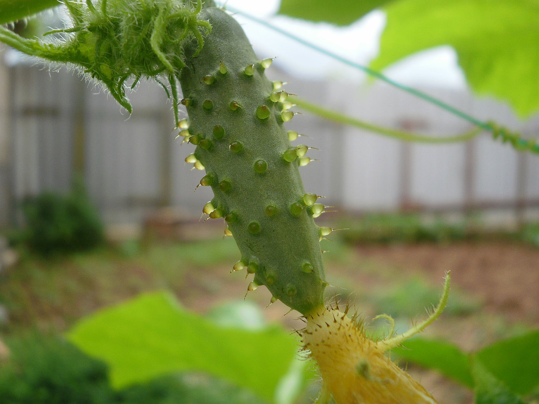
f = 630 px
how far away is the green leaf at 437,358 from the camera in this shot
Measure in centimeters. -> 23.3 cm
